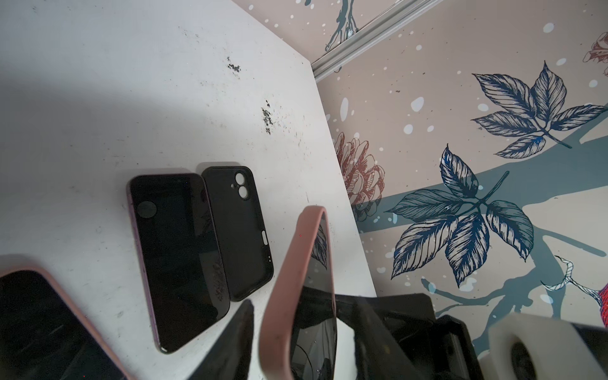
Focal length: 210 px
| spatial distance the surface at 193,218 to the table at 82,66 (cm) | 15.6 |
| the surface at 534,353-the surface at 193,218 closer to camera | surface at 534,353 |
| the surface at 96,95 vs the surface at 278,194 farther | surface at 278,194 |
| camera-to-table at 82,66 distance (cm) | 18.6 |
